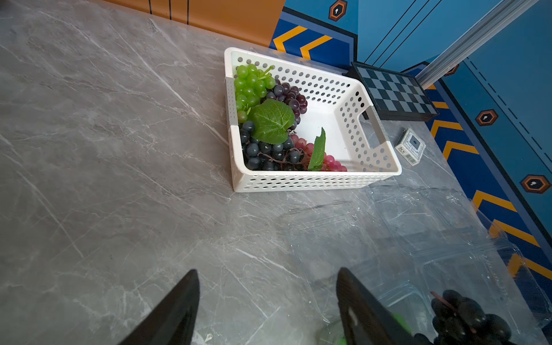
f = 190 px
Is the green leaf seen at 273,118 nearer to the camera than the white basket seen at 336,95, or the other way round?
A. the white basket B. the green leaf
B
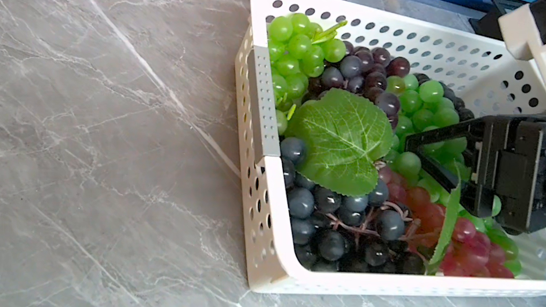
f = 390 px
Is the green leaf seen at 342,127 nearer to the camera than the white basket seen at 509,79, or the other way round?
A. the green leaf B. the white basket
A
